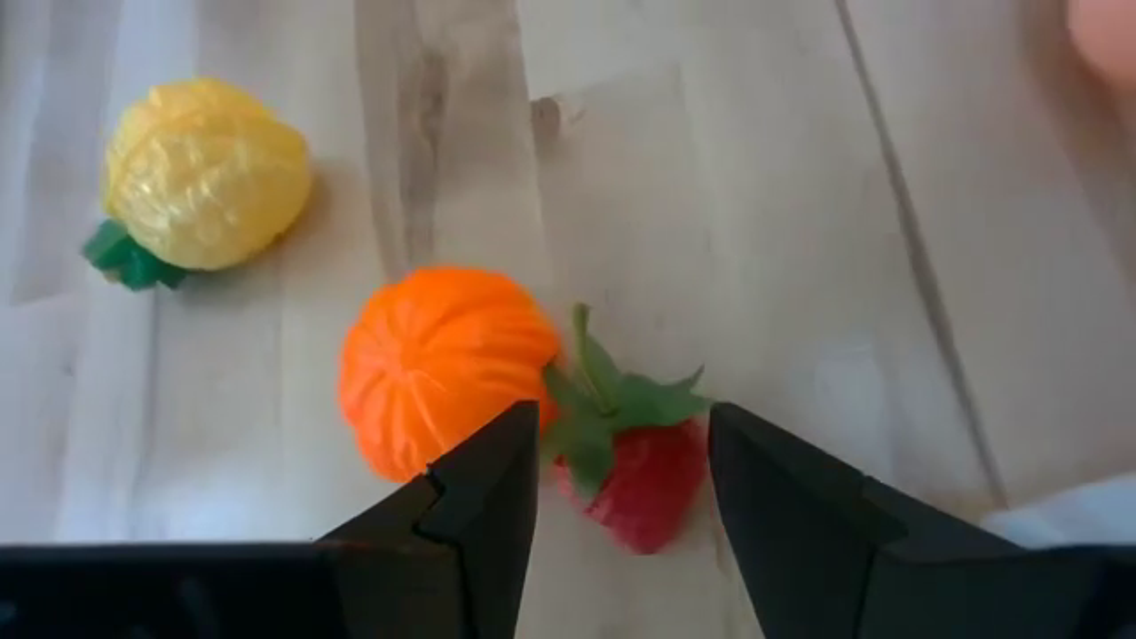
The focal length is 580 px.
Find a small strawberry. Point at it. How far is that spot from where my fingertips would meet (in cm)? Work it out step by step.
Where the fingertips would meet: at (626, 426), depth ≈ 11.0 cm
Small strawberry: at (625, 442), depth ≈ 12.5 cm
Ahead = object depth − fingertip depth = 12.5 − 11.0 = 1.5 cm
Right of the fingertips ≈ 0.1 cm
Down from the fingertips ≈ 0.6 cm
Straight-line distance = √(ahead² + right² + down²) = √(1.5² + 0.1² + 0.6²) = 1.6 cm
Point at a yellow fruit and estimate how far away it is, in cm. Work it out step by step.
Position in the image: (206, 178)
Edge pixels: (146, 247), (259, 103)
Size in pixels = √((259 − 146)² + (247 − 103)²) = 183 px
True size ≈ 5.1 cm
Distance from the camera = focal length × true size / size in pixels = 580 × 5.1 / 183 = 16.2 cm
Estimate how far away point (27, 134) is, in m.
0.243
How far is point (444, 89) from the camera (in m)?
0.180
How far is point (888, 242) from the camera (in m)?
0.130
